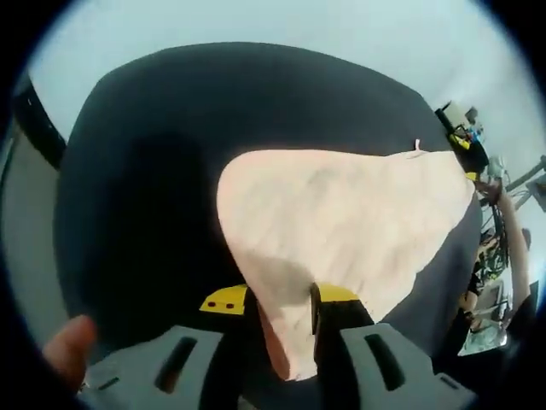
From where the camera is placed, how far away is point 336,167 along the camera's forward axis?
14.7cm

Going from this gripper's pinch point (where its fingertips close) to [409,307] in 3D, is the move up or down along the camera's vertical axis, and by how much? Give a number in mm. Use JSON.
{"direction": "down", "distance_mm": 56}

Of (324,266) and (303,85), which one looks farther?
(303,85)

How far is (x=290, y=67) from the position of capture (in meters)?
0.23

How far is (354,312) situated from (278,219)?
7.7cm

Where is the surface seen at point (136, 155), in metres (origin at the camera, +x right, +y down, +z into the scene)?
(-0.123, -0.044, 0.117)

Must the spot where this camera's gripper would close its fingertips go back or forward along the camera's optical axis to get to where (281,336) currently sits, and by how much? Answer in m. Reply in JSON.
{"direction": "back", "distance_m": 0.020}

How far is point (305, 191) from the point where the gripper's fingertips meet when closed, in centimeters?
6.6

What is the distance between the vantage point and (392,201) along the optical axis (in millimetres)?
156

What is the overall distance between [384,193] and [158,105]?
253 millimetres

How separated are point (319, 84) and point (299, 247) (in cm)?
24.3

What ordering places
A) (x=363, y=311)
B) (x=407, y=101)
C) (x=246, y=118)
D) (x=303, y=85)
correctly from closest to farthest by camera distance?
1. (x=363, y=311)
2. (x=246, y=118)
3. (x=303, y=85)
4. (x=407, y=101)

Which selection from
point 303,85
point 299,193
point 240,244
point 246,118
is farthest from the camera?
point 303,85

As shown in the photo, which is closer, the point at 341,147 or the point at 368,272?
the point at 368,272

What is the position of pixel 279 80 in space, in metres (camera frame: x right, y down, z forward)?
(0.002, -0.167, 0.201)

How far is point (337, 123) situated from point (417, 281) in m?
0.21

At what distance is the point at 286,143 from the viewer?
16.0 centimetres

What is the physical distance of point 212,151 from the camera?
5.39 inches

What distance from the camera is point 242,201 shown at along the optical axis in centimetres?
12.1

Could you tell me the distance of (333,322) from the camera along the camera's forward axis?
0.07m

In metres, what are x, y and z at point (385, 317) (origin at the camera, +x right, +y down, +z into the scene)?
(0.097, 0.101, 0.118)

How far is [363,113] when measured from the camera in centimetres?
22.7

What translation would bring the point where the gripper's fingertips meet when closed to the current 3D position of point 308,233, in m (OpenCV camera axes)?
(0.024, -0.030, 0.002)

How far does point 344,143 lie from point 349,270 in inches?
5.20

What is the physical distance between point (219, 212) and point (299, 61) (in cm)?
30.2

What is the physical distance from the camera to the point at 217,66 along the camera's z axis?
187 mm

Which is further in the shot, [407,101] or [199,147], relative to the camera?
[407,101]
